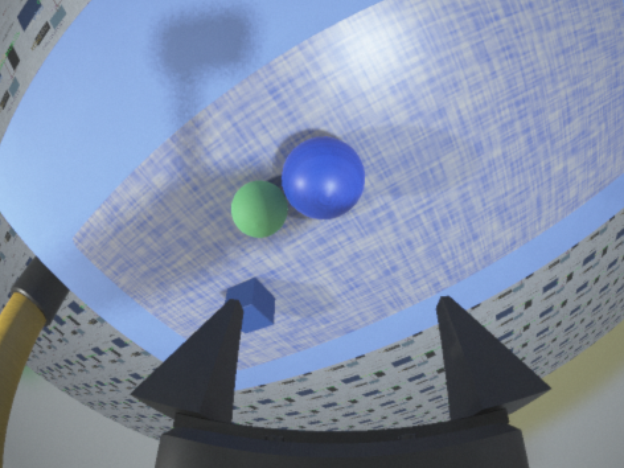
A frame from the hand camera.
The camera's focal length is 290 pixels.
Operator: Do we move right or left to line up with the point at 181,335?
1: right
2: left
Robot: 2
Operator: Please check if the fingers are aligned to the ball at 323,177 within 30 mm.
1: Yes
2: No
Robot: 1
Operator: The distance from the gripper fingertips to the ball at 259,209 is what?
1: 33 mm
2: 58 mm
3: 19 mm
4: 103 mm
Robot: 4
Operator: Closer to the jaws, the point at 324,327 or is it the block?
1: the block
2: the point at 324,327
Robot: 1
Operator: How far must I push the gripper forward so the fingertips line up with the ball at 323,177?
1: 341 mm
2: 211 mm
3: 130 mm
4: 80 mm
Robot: 4
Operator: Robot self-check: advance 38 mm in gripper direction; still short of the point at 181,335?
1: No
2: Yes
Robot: 2
